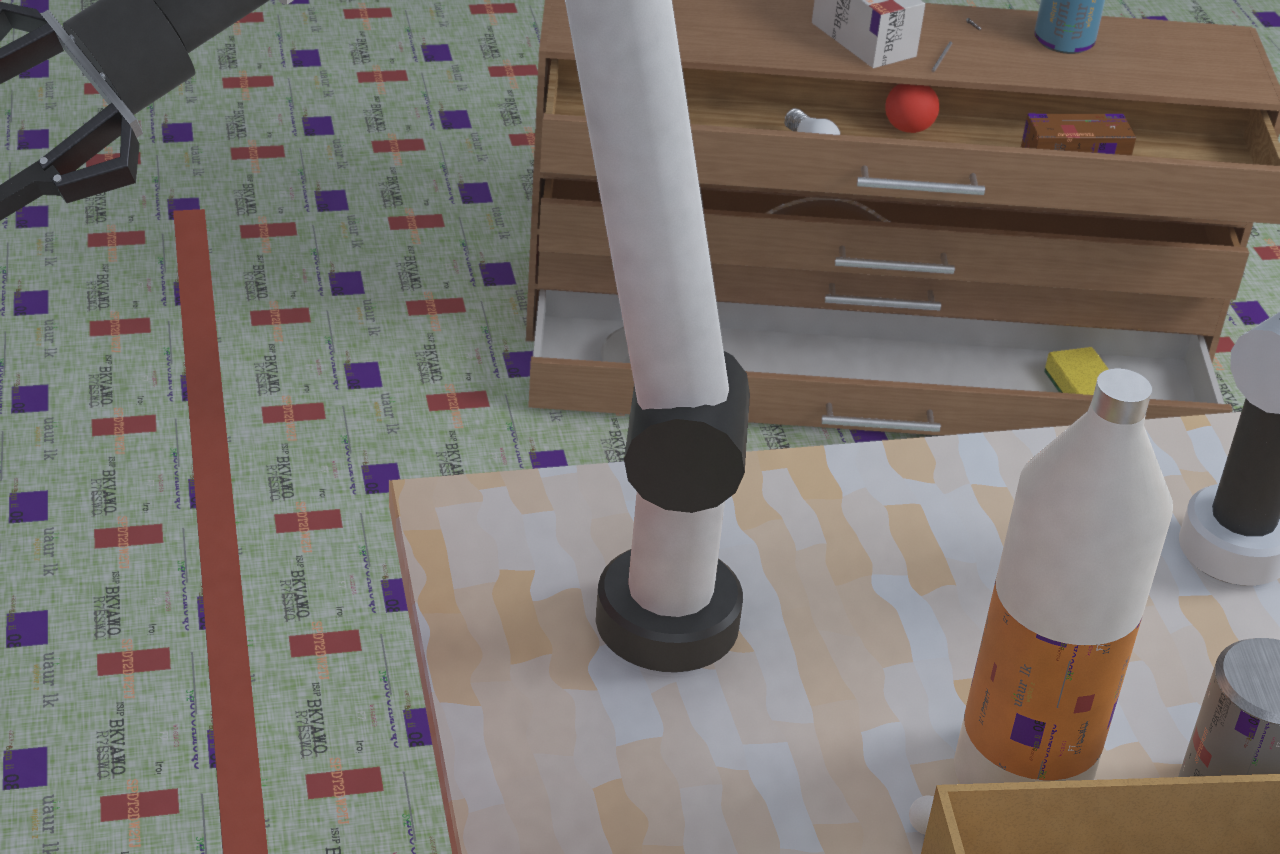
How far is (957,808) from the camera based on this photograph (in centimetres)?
127.0

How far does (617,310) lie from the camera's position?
2.870m

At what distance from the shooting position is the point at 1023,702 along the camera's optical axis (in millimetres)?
1287

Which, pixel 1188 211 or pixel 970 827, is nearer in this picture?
pixel 970 827

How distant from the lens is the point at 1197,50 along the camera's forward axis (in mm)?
2700

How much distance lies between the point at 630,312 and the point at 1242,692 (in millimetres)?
430

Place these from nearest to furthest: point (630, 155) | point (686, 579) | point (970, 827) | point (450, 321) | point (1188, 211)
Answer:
1. point (630, 155)
2. point (970, 827)
3. point (686, 579)
4. point (1188, 211)
5. point (450, 321)

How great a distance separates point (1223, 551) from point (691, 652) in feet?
1.296

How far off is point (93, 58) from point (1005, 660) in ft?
2.127

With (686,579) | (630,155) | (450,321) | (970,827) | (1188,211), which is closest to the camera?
(630,155)

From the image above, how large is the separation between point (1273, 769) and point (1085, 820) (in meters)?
0.120

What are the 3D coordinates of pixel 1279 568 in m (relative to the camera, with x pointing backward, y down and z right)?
(-1.528, 0.100, 0.452)

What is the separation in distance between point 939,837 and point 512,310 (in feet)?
5.662

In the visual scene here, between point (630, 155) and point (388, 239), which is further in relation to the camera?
point (388, 239)

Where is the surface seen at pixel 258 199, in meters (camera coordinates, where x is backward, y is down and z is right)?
(-3.070, -0.323, -0.542)

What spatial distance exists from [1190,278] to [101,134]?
5.704 ft

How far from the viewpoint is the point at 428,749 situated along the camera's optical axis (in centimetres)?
227.4

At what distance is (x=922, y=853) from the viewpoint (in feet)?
4.257

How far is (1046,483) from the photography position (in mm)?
1214

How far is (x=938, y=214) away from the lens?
9.275ft

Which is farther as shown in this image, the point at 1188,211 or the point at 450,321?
the point at 450,321

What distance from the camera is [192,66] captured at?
1.308m

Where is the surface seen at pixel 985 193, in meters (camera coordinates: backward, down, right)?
(-2.531, -0.274, 0.405)
